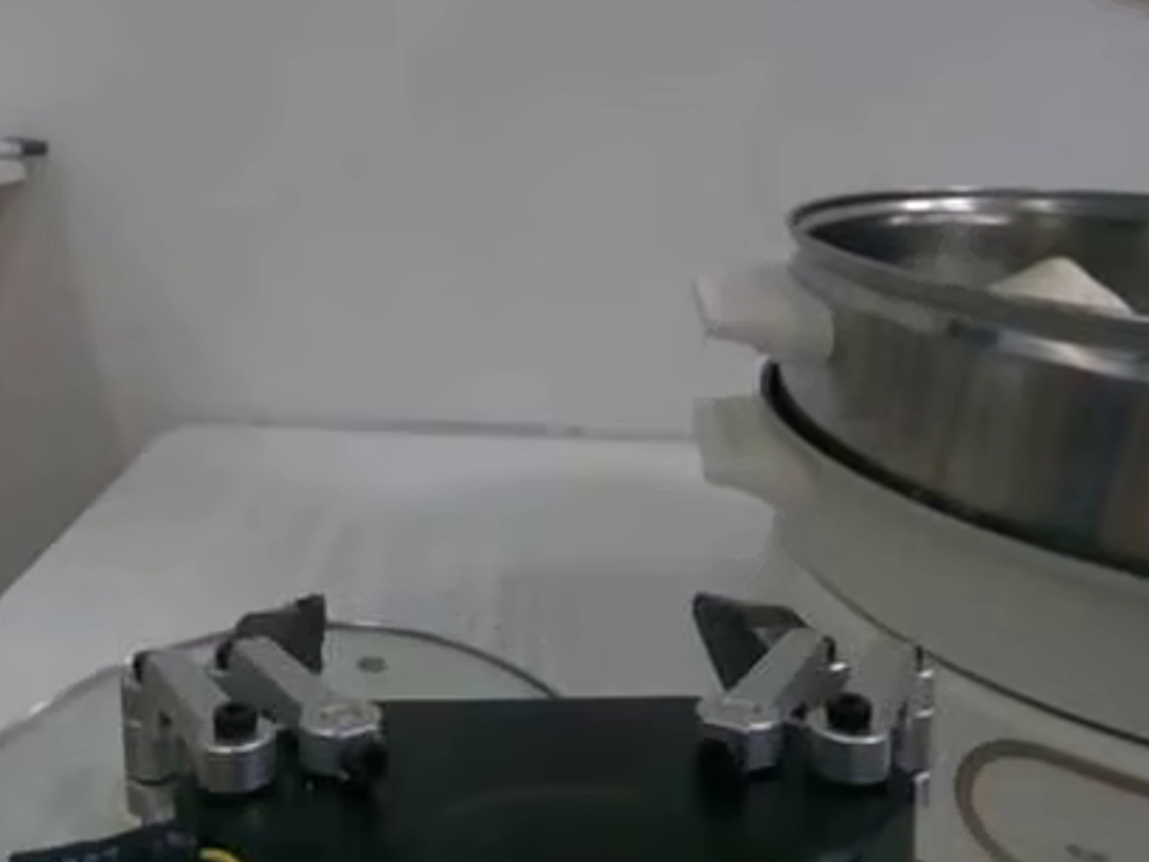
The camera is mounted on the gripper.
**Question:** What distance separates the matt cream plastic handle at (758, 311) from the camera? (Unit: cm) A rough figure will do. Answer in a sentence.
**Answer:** The matt cream plastic handle at (758, 311) sits 34 cm from the camera.

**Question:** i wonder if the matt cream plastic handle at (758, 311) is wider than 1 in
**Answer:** yep

